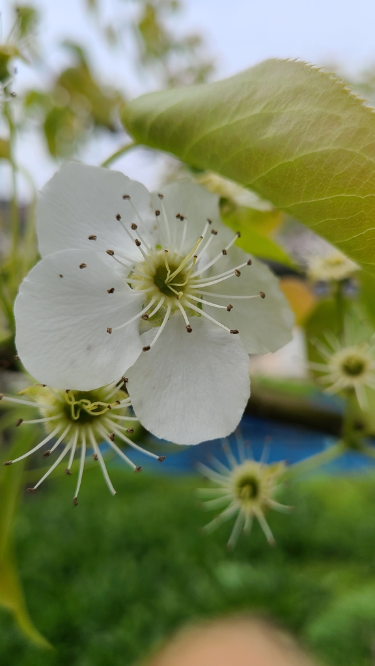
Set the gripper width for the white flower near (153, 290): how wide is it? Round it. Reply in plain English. The white flower near (153, 290): about 3 cm.
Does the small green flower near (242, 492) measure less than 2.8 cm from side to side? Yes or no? Yes.
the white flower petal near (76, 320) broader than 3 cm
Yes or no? No.
